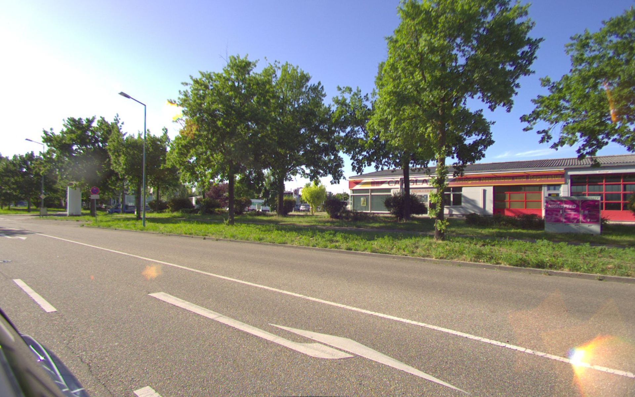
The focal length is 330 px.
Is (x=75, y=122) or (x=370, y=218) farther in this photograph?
(x=75, y=122)

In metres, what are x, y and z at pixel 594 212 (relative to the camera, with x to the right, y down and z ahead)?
(12.25, 0.65, 14.34)

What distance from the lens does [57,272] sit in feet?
24.3

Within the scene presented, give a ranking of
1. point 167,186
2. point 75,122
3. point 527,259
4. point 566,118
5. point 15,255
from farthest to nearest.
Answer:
1. point 167,186
2. point 75,122
3. point 566,118
4. point 15,255
5. point 527,259

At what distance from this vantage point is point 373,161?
69.8 ft

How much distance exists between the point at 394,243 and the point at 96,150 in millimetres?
32373

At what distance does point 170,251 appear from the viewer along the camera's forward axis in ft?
38.5

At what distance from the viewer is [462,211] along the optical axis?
29749 mm

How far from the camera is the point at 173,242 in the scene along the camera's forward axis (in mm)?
14745

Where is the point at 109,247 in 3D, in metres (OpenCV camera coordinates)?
(-7.74, 1.87, 12.57)

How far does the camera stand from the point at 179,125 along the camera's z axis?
21.5 metres

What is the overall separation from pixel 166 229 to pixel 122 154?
10.9 m

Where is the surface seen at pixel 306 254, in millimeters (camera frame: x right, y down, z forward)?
(-227, 1914, 11454)

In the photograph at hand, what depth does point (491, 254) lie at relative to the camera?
9297 mm

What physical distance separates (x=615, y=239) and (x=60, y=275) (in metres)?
18.5

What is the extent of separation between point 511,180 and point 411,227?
45.6ft

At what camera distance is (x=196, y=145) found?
16249 mm

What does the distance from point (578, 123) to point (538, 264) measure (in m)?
9.05

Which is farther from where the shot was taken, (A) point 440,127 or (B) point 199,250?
(B) point 199,250

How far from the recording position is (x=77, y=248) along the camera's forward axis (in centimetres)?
1231

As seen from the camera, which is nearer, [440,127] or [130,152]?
[440,127]

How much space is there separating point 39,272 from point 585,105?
2013 centimetres

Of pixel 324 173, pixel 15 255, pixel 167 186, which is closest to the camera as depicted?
pixel 15 255
